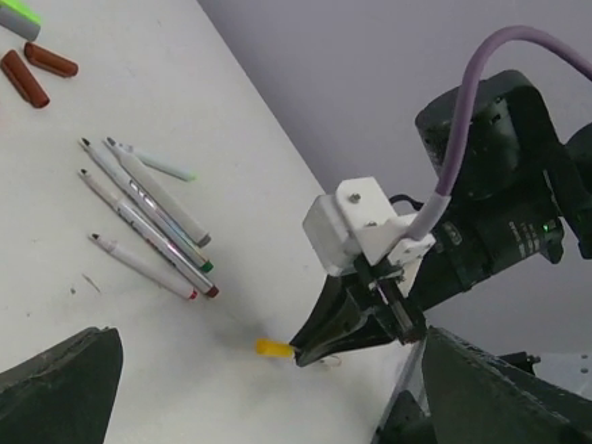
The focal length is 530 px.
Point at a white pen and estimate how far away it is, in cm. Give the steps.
Location: (166, 278)
Edge pixels: (91, 234), (196, 295)
Apparent size = sqrt((196 - 91)**2 + (295 - 234)**2) = 121 px
Actual size ~ 8.6 cm
Distance from the camera = focal length * actual size / apparent size = 530 * 8.6 / 121 = 37.7 cm
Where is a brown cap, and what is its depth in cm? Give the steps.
Location: (14, 67)
Edge pixels: (5, 55), (41, 106)
Apparent size = sqrt((41 - 5)**2 + (106 - 55)**2) = 62 px
Actual size ~ 4.1 cm
Distance from the camera = focal length * actual size / apparent size = 530 * 4.1 / 62 = 35.0 cm
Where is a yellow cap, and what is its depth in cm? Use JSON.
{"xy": [269, 348], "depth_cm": 38.9}
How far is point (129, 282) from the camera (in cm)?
35.0
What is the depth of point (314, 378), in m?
0.468
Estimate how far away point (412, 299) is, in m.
0.331
